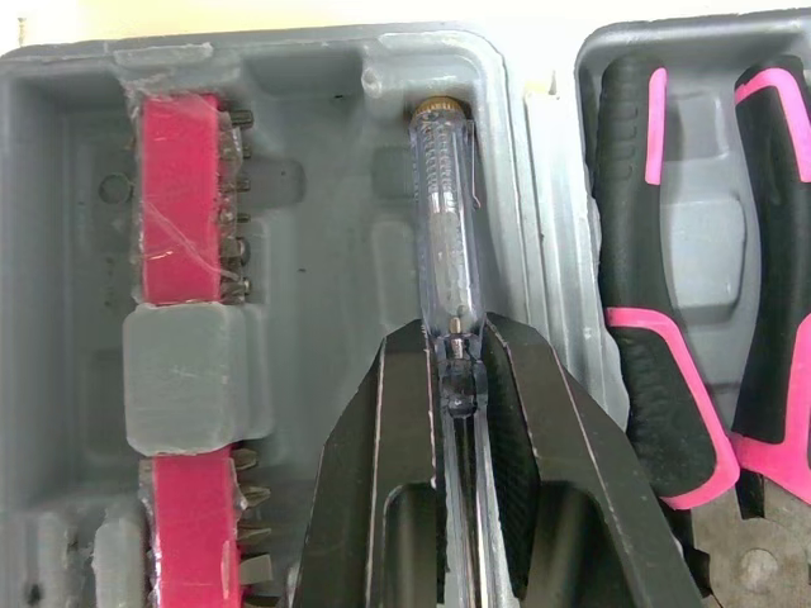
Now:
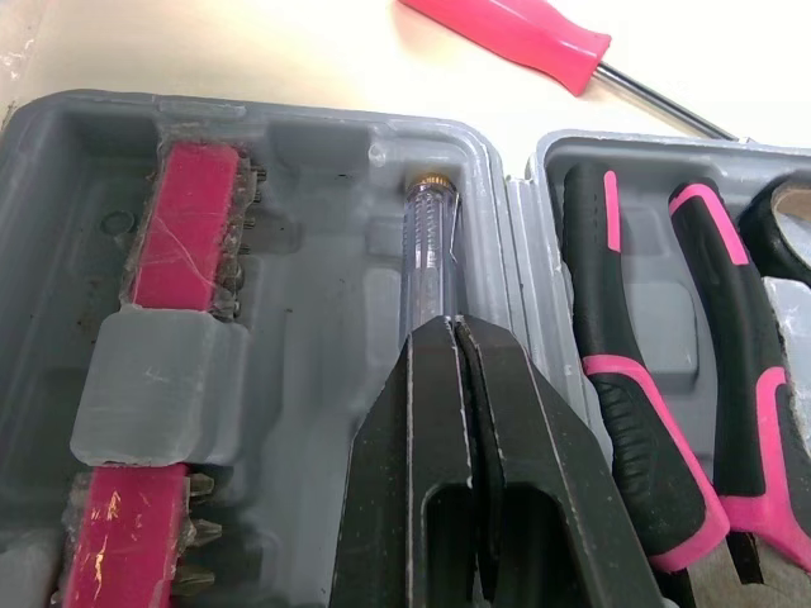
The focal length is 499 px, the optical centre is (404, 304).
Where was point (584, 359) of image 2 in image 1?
[608, 310]
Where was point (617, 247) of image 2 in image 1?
[657, 179]
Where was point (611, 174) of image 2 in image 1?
[660, 73]
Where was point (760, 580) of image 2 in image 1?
[761, 515]
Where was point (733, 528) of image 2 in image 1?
[744, 469]
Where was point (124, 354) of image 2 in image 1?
[151, 354]
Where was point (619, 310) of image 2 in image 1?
[650, 257]
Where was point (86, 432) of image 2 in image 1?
[137, 430]
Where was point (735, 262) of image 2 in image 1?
[803, 179]
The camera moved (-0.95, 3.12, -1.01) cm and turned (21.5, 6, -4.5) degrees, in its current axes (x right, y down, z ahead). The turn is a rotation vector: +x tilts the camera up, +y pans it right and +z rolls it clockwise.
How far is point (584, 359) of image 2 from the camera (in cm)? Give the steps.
In image 1: (608, 310)
Lens distortion: small
Without the rotation = (608, 310) rotated by (-21.5, -6, 4.5) degrees = (554, 519)
Parallax in y = 519 - 359 = 160 px
Pixels from centre = 519 - 304 = 215 px
Depth = (focal length × move down - pixels from centre × move ahead) / parallax = (499 × 3.12 - 215 × (-1.01)) / 160 = (1556.88 - (-217.15)) / 160 = 1774.03 / 160 = 11.1 cm
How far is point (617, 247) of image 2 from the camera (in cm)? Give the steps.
In image 1: (657, 179)
Lens distortion: small
Without the rotation = (657, 179) rotated by (-21.5, -6, 4.5) degrees = (592, 387)
Parallax in y = 387 - 247 = 140 px
Pixels from centre = 387 - 304 = 83 px
Depth = (focal length × move down - pixels from centre × move ahead) / parallax = (499 × 3.12 - 83 × (-1.01)) / 140 = (1556.88 - (-83.83)) / 140 = 1640.71 / 140 = 11.7 cm
